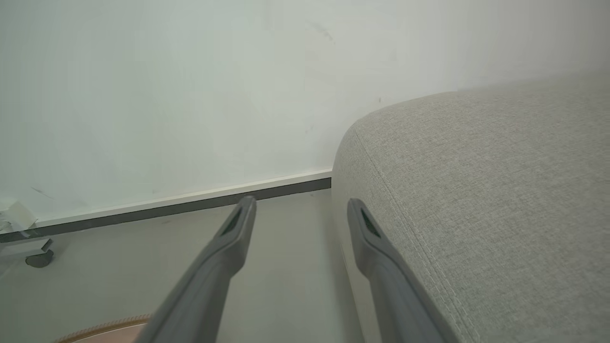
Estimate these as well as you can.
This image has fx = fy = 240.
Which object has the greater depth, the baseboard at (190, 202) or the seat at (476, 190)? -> The baseboard, it's more distant.
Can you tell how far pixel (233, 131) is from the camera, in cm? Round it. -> The depth is 61 cm.
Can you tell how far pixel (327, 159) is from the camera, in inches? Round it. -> I'd estimate 27 in.
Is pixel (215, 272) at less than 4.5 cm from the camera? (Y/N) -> N
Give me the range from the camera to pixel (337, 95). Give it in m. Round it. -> Its depth is about 0.57 m.
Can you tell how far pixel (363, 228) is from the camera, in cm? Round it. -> Approximately 9 cm.
